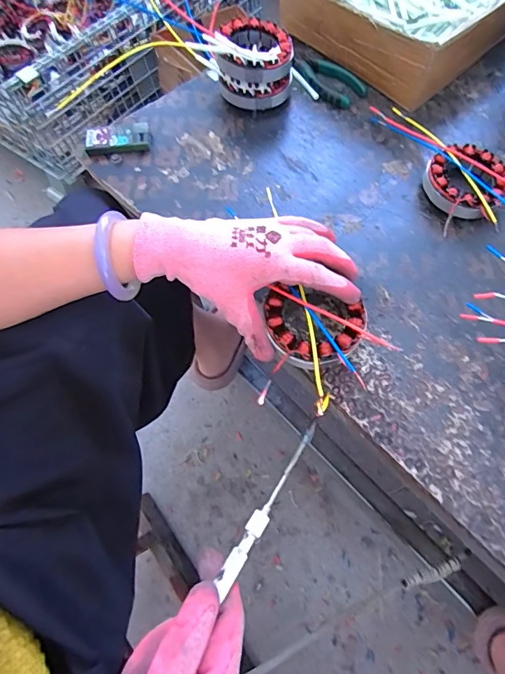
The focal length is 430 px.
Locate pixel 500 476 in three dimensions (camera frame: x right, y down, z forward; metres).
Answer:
(0.197, 0.105, 0.328)

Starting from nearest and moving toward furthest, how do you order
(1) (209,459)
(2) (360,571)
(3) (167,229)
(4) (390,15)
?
(3) (167,229)
(4) (390,15)
(2) (360,571)
(1) (209,459)

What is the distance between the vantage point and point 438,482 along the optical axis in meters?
0.33

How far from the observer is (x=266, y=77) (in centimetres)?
43.2

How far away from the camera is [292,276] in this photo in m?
0.33

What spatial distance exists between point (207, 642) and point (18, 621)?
16.8cm

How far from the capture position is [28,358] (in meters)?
0.36

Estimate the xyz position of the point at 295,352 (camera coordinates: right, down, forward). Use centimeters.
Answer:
(3.8, 0.8, 34.5)

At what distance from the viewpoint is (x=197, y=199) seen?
0.44 metres

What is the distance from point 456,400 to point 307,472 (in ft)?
1.79

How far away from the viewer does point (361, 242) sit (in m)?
0.41

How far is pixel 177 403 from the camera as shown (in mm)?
937

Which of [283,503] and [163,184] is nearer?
[163,184]

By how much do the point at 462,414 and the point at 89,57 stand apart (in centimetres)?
104.0

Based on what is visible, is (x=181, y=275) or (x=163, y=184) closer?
(x=181, y=275)

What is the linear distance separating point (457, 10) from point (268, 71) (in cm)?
24.7

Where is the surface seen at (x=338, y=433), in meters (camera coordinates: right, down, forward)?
(0.181, 0.176, 0.864)

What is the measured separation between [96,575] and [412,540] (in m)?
0.47

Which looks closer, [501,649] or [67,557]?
[67,557]

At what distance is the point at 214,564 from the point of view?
0.32m

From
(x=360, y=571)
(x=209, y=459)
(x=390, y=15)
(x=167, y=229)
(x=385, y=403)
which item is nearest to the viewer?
(x=167, y=229)

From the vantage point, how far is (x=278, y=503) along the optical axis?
0.85 m

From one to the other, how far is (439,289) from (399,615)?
640 millimetres
